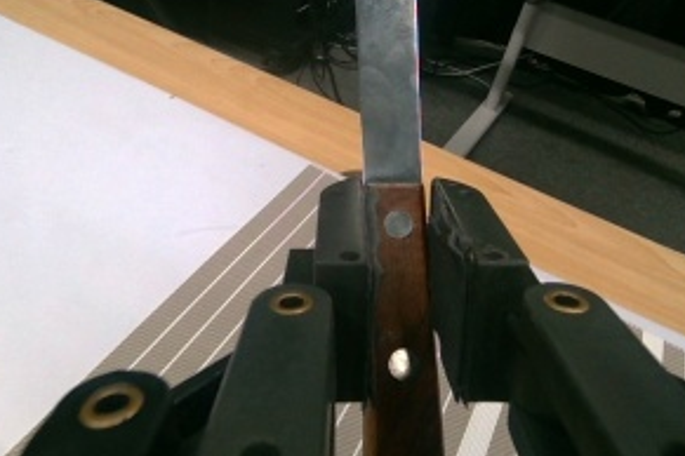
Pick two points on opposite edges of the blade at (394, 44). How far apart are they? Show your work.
True span ≈ 1.2 cm
Endpoints: (359, 46), (416, 44)
Span in the image = √((416 - 359)² + (46 - 44)²) = 57 px
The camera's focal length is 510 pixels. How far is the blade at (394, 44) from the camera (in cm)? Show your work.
Depth = focal length × true span / span in the image = 510 × 1.2 / 57 = 10.7 cm
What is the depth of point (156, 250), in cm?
27.0
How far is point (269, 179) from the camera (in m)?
0.322
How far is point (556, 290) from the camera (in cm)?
7.3
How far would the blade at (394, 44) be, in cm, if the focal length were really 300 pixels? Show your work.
Depth = focal length × true span / span in the image = 300 × 1.2 / 57 = 6.3 cm
